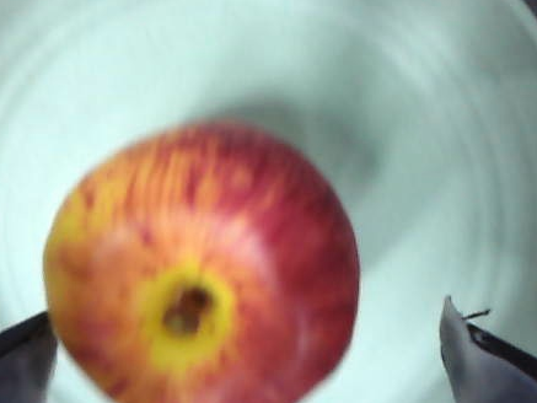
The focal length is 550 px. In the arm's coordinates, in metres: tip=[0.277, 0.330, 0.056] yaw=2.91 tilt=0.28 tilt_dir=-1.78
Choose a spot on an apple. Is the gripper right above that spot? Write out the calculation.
Apple: at (202, 262)
Where the gripper would land: (253, 327)
Error right in the image ≈ -0.010 m
Error up in the image ≈ 0.021 m
Image right, in the arm's axes = (cos(yaw), sin(yaw)) = (cos(2.91), sin(2.91)) = (-0.973, 0.230)
Image up, in the arm's axes = (-sin(yaw), cos(yaw)) = (-0.230, -0.973)
Move = error right × image right + error up × image up = -0.010 × (-0.973, 0.230) + 0.021 × (-0.230, -0.973) = (0.005, -0.023) m
Goal = tip + move = (0.277, 0.330) + (0.005, -0.023) = (0.282, 0.307) m
Length of the move = √(0.005² + (-0.023)²) = 0.024 m
Lined up (within 0.02 m)? 0.024 ≥ 0.02, so no
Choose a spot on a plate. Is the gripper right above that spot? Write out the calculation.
Plate: at (376, 44)
Where the gripper would land: (253, 327)
Error right in the image ≈ 0.034 m
Error up in the image ≈ 0.075 m
Image right, in the arm's axes = (cos(yaw), sin(yaw)) = (cos(2.91), sin(2.91)) = (-0.973, 0.230)
Image up, in the arm's axes = (-sin(yaw), cos(yaw)) = (-0.230, -0.973)
Move = error right × image right + error up × image up = 0.034 × (-0.973, 0.230) + 0.075 × (-0.230, -0.973) = (-0.050, -0.065) m
Goal = tip + move = (0.277, 0.330) + (-0.050, -0.065) = (0.227, 0.265) m
Length of the move = √((-0.050)² + (-0.065)²) = 0.082 m
Lined up (within 0.02 m)? 0.082 ≥ 0.02, so no
